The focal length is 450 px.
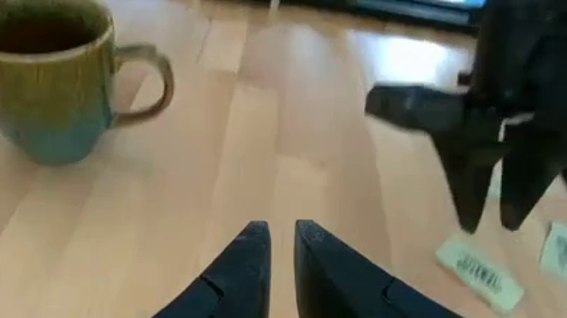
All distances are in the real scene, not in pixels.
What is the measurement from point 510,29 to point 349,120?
20.9 cm

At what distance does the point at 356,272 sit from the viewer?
0.08 m

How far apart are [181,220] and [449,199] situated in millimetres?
234

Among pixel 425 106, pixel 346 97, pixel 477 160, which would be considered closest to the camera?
pixel 425 106

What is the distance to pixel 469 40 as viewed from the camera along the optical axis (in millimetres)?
654

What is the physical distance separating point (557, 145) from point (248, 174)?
217 millimetres

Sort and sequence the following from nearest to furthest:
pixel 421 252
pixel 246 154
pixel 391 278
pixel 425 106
pixel 391 278, pixel 425 106, pixel 421 252, pixel 246 154

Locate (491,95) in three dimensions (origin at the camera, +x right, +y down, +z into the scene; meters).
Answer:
(0.121, -0.038, 0.282)

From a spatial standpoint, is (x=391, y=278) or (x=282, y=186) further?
(x=282, y=186)

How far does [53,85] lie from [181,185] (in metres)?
0.13

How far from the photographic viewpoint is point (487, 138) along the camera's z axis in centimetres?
27.9

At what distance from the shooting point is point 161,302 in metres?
0.28

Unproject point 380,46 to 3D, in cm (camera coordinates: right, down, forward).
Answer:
(12.1, -14.3, 59.4)

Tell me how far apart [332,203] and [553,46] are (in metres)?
0.18

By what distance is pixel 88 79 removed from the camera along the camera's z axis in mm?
290

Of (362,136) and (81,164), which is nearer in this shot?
(81,164)

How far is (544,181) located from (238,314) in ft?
1.01

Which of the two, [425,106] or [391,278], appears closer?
[391,278]

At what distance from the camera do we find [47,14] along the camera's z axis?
0.33m

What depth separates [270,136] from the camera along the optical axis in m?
0.42

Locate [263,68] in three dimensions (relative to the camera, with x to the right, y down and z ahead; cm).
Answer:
(-2.4, -10.1, 50.5)

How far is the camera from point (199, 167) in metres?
0.38

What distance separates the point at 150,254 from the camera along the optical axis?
0.31m
